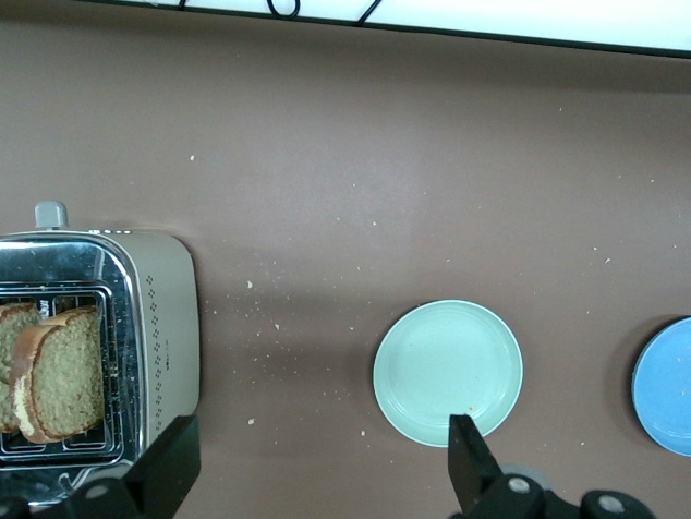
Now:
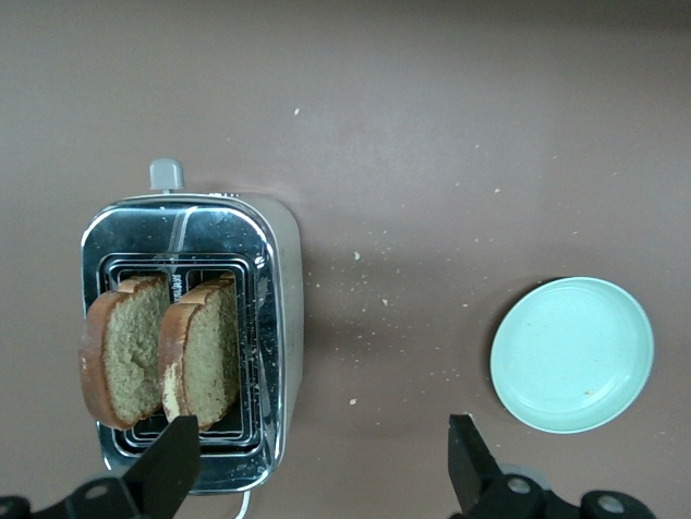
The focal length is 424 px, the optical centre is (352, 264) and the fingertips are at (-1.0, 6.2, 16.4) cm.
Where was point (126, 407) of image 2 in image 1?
out of view
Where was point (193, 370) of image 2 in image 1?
[47, 383]
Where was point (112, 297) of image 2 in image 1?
out of view
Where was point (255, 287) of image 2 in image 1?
[114, 310]
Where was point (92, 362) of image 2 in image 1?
out of view
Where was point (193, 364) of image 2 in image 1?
[47, 378]
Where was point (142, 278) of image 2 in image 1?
[14, 304]
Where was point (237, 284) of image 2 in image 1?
[99, 307]
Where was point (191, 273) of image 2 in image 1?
[61, 299]
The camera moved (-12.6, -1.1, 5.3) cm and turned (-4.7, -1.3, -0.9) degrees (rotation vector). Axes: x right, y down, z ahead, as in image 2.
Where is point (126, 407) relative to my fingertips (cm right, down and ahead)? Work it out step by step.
Match in image 1: out of view, so can't triangulate
Depth by eye: about 29.9 cm
Right of the camera: about -16.1 cm
Down from the camera: about 10.2 cm
Offset = (right, down, depth) - fingertips = (-16.1, 10.2, 29.9) - (-1.0, 6.2, 16.4) = (-15.1, 4.0, 13.5) cm
Between the fingers? no
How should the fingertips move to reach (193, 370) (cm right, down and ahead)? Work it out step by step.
Match in image 1: (47, 383)
Lens distortion: small
With the camera's turn undone = (47, 383) rotated by (4.7, 1.3, 0.9) degrees = (65, 340)
Parallax in x = 65 - 193 = -128 px
Pixels from centre = 65 - 352 = -287 px
Depth = (focal length * move right - pixels from centre * move ahead) / parallax = (424 * (-12.6) - (-287) * 5.3) / (-128) = (-5342.4 - (-1521.1)) / (-128) = -3821.3 / (-128) = 29.9 cm
Right of the camera = (x - centre x) * depth / focal length = (193 - 352) * 29.9 / 424 = -11.2 cm
Down from the camera = (y - centre y) * depth / focal length = (370 - 264) * 29.9 / 424 = 7.5 cm
Offset = (right, down, depth) - fingertips = (-11.2, 7.5, 29.9) - (-1.0, 6.2, 16.4) = (-10.2, 1.3, 13.5) cm
Between the fingers? no
